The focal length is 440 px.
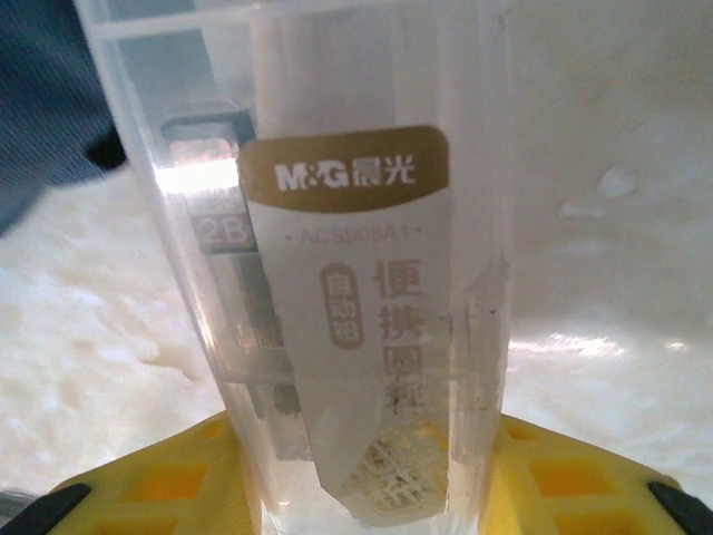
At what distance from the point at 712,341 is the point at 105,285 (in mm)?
194

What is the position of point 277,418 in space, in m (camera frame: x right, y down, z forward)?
(-0.013, 0.025, 0.075)

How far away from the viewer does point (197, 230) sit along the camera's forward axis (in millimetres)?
63

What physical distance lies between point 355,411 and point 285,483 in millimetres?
19

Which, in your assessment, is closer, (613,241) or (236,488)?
(236,488)

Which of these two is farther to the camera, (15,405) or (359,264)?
(15,405)

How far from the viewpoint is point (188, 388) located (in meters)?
0.167

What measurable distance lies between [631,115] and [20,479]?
0.297 meters

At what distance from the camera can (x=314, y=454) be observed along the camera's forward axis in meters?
0.077

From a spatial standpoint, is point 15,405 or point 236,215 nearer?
point 236,215

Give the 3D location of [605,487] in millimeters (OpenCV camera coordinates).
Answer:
(36, 31, 62)

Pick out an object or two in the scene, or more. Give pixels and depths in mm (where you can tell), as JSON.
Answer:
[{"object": "clear plastic case", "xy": [357, 280]}, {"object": "bench", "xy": [90, 323], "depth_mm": 173}]

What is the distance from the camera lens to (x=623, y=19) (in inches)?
3.83

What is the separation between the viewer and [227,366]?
0.236ft

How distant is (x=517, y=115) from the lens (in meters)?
0.109

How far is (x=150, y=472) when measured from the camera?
2.63 inches

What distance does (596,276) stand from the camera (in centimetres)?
11.5

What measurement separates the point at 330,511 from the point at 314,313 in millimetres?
44
